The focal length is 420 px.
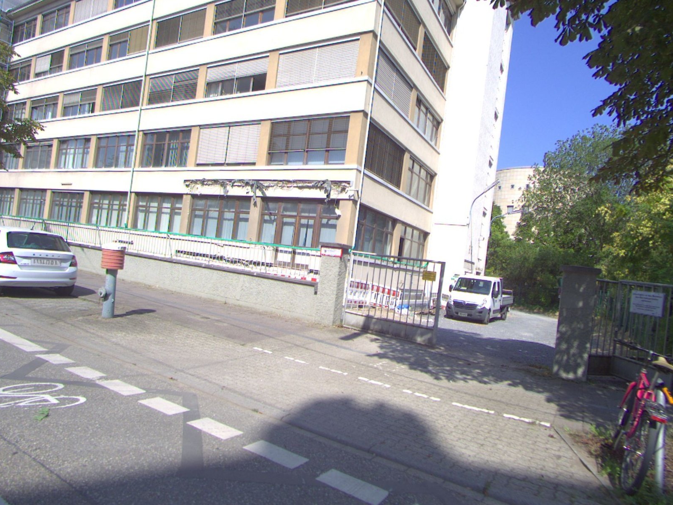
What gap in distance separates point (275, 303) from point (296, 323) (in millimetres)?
1183

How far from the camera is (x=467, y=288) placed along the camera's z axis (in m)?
20.6

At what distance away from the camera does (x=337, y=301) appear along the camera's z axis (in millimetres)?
9711

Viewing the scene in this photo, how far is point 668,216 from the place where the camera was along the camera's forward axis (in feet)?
28.8

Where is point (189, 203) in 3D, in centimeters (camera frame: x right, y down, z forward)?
(-924, -296, 2632)

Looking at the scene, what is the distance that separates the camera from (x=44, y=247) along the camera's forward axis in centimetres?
926

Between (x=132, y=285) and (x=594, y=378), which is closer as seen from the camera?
(x=594, y=378)

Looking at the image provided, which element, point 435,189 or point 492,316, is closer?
point 492,316

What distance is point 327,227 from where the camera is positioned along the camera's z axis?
70.7ft

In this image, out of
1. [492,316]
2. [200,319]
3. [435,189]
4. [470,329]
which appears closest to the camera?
[200,319]

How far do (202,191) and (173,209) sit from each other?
9.69 ft

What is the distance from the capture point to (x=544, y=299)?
1486 inches

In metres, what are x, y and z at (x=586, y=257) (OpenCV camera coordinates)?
(24.17, 0.47, 39.95)

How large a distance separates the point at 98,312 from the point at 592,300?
9.36 meters

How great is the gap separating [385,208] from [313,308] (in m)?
14.3

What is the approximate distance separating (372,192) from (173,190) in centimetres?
1355

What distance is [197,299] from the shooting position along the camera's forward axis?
1192cm

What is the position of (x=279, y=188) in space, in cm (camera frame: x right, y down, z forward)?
(-305, -334, 2254)

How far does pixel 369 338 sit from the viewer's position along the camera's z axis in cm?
904

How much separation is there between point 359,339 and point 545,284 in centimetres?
3588

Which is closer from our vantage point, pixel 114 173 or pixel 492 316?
pixel 492 316

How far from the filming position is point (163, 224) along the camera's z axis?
28.2 meters

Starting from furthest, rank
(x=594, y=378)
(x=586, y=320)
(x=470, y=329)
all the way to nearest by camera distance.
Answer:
(x=470, y=329), (x=594, y=378), (x=586, y=320)
